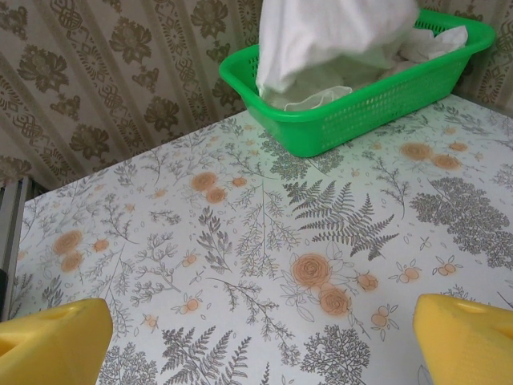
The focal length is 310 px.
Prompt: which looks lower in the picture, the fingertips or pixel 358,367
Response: pixel 358,367

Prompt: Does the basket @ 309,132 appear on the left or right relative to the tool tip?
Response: right

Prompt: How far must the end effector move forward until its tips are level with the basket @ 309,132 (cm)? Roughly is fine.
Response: 33

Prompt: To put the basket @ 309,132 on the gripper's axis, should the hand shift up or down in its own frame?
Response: down

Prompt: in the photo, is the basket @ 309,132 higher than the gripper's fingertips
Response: yes

